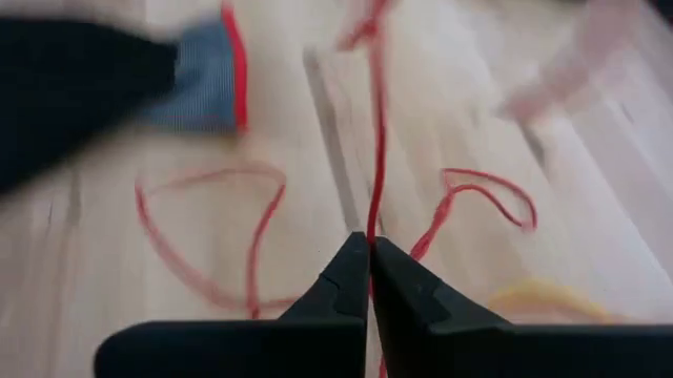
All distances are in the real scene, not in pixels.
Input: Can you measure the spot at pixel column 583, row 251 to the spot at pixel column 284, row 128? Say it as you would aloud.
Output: seven inches
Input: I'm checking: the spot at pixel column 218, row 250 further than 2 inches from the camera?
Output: yes
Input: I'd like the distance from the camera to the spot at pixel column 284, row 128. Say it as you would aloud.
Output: seven inches
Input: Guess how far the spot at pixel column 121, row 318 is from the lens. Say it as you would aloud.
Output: five inches
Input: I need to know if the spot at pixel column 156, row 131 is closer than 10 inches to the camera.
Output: yes
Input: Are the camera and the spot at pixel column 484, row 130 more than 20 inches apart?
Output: no
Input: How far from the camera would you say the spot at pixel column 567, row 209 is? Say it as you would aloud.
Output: eight inches
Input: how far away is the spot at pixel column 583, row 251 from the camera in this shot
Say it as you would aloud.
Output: seven inches
